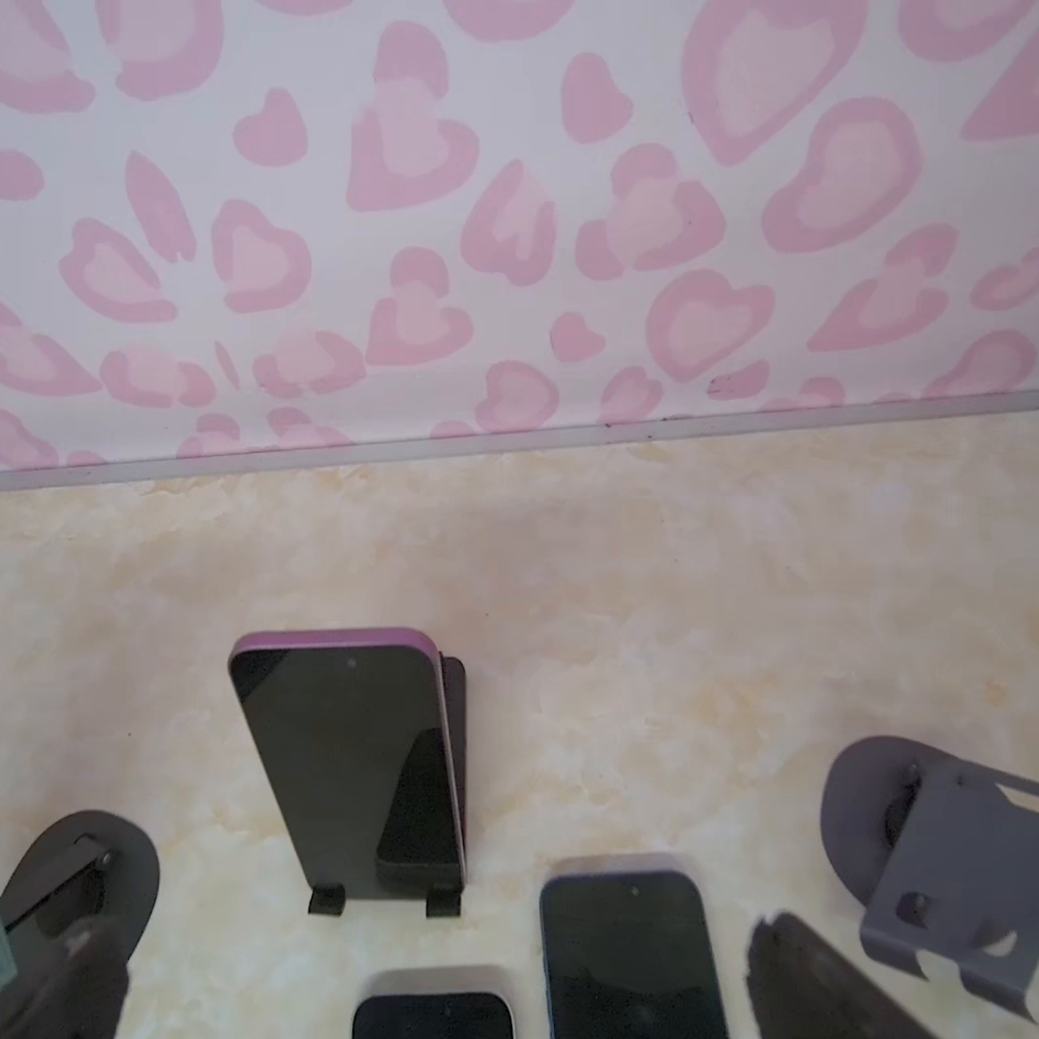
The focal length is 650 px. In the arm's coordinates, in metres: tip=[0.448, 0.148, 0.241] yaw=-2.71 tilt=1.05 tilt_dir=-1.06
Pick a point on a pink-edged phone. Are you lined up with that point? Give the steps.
Pink-edged phone: pixel (347, 766)
Spot straight below the gripper: (499, 1007)
Error right in the image ≈ -0.047 m
Error up in the image ≈ 0.070 m
Image right, in the arm's axes = (cos(yaw), sin(yaw)) = (cos(-2.71), sin(-2.71)) = (-0.908, -0.418)
Image up, in the arm's axes = (-sin(yaw), cos(yaw)) = (0.418, -0.908)
Move = error right × image right + error up × image up = -0.047 × (-0.908, -0.418) + 0.070 × (0.418, -0.908) = (0.072, -0.044) m
Goal = tip + move = (0.448, 0.148) + (0.072, -0.044) = (0.520, 0.104) m
Length of the move = √(0.072² + (-0.044)²) = 0.084 m
Lined up (within 0.02 m)? 0.084 ≥ 0.02, so no
